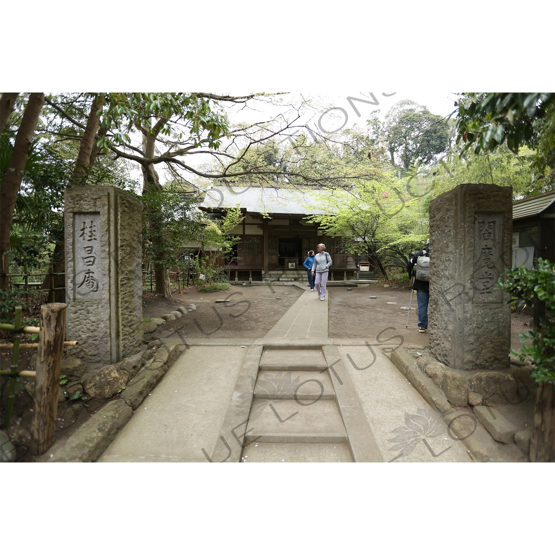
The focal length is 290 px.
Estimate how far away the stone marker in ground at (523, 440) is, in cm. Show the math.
Edges: (530, 426), (525, 454)
True size ≈ 22.2 cm
Size in pixels = √((530 - 525)² + (454 - 426)²) = 28 px
Depth = focal length · true size / size in pixels = 290 · 22.2 / 28 = 229.9 cm
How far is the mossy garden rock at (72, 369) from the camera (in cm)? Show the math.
Edges: (60, 369), (84, 369)
True size ≈ 24.7 cm
Size in pixels = 84 - 60 = 24 px
Depth = focal length · true size / size in pixels = 290 · 24.7 / 24 = 298.5 cm
